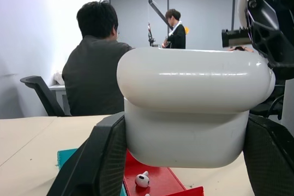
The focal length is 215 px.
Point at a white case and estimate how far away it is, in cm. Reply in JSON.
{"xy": [194, 110], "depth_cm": 7.8}
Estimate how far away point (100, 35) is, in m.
1.061
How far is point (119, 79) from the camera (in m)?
0.078
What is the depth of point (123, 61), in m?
0.078
